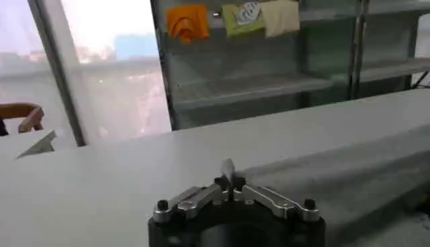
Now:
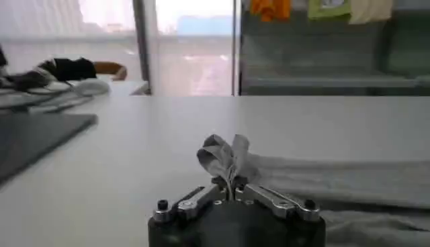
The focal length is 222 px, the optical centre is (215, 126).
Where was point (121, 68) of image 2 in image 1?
[34, 108]
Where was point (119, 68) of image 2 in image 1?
[31, 109]
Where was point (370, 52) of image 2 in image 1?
[291, 57]
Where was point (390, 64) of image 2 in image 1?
[310, 66]
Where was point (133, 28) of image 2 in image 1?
[45, 60]
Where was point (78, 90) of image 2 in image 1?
out of view
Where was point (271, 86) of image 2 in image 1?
[205, 106]
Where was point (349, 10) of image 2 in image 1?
[264, 24]
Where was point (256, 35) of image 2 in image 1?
[184, 54]
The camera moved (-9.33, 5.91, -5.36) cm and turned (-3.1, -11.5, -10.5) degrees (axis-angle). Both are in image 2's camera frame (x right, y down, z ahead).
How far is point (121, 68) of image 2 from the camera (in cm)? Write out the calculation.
Same point in image 1: (34, 108)
Lens distortion: small
With the camera's turn undone = (34, 108) rotated by (3.1, 11.5, 10.5) degrees = (103, 74)
Disparity in x = 103 - 121 = -18 px
Pixels from centre = 103 - 215 = -112 px
Depth = (focal length × move right - pixels from centre × move ahead) / disparity = (222 × (-9.33) - (-112) × (-5.36)) / (-18) = (-2071.26 - 600.32) / (-18) = -2671.58 / (-18) = 148.4 cm
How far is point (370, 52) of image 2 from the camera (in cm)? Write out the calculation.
Same point in image 1: (291, 57)
Lens distortion: small
With the camera's turn undone = (291, 57) rotated by (3.1, 11.5, 10.5) degrees = (362, 57)
Disparity in x = 362 - 370 = -8 px, too small to triangulate
Depth ≈ 142.3 cm
